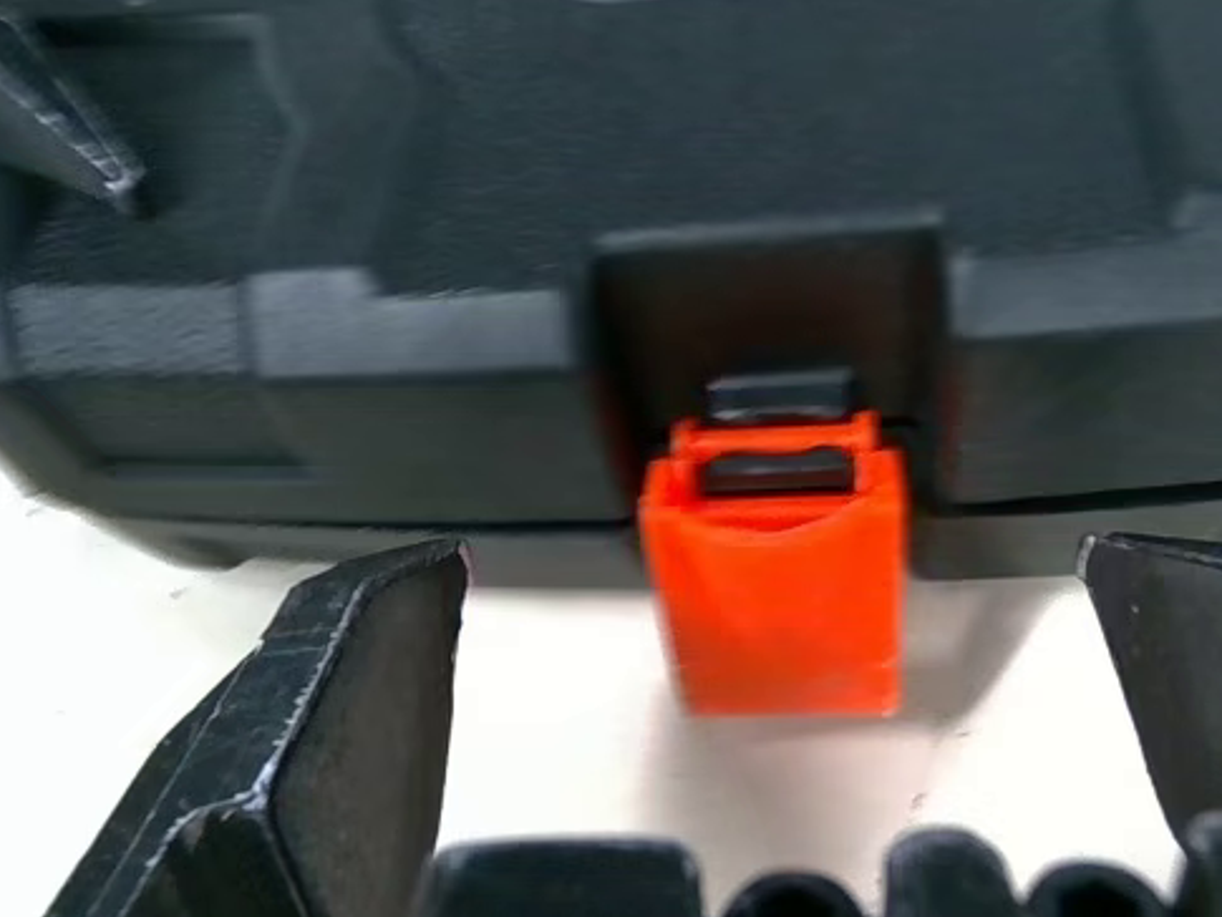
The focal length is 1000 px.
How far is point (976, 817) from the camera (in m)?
0.126
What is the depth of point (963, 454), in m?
0.112
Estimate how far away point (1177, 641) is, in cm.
8.7
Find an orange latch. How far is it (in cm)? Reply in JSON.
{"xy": [772, 573], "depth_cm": 11.0}
